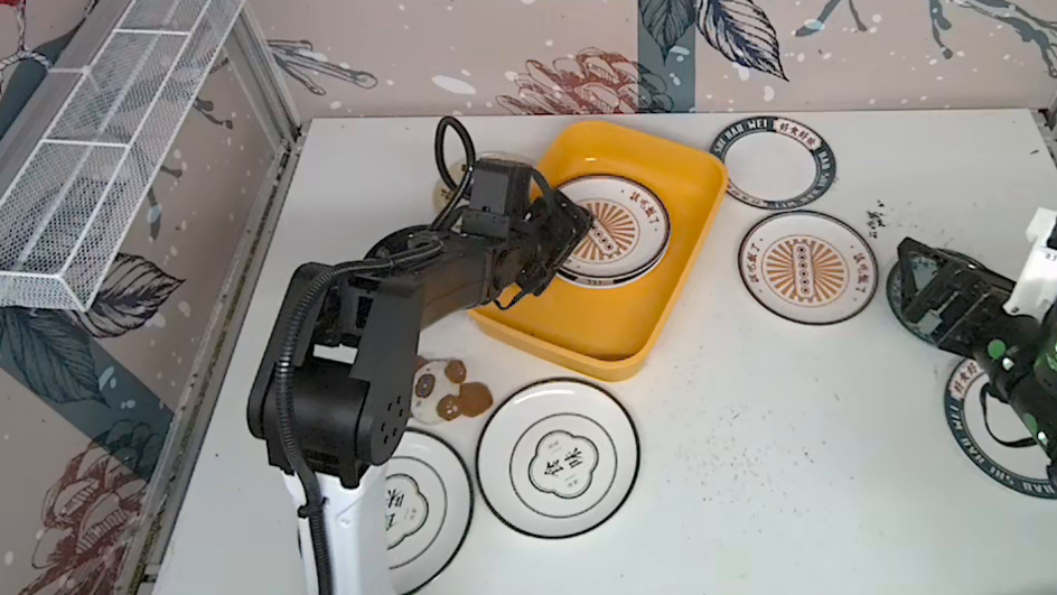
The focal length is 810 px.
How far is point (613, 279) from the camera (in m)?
1.021
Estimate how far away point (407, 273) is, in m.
0.626
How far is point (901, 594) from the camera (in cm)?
81.5
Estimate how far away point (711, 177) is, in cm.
109.1
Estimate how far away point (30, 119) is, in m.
0.735
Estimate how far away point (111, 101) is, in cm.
82.0
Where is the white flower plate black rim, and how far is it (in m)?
(558, 456), 0.893 m
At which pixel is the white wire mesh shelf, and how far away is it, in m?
(81, 192), 0.745 m
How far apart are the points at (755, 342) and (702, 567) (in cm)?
27.3
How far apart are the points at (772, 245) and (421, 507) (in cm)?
52.9
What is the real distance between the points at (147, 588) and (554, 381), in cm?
45.8
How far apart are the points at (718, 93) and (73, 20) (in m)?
0.814
